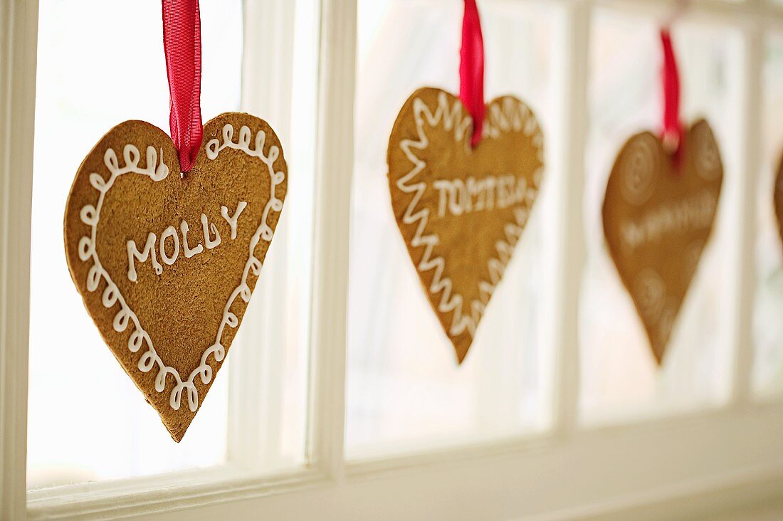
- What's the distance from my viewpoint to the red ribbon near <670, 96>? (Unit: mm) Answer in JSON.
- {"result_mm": 633}
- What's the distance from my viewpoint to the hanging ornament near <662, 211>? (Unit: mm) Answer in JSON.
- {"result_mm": 627}
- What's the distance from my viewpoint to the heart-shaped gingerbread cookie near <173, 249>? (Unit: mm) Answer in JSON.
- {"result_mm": 484}
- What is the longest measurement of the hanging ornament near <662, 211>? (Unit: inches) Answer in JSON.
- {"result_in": 6.7}
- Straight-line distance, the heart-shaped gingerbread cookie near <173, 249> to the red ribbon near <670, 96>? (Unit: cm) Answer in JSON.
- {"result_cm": 28.5}
